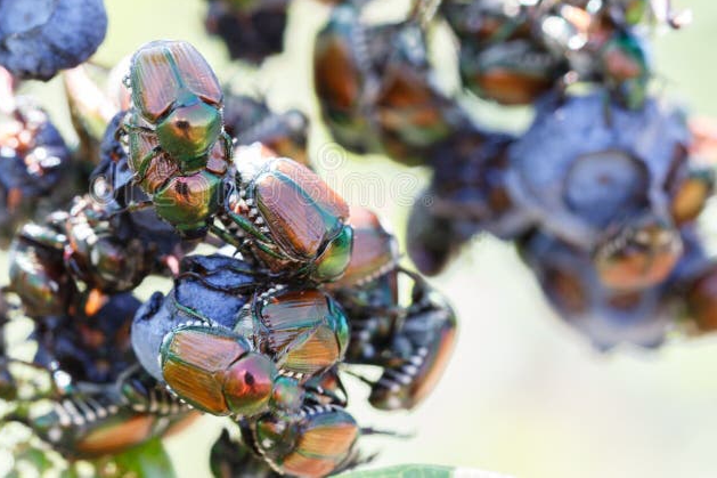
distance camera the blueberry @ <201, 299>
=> Approximately 16.3 centimeters.
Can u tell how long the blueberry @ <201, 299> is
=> 1.2 centimeters.
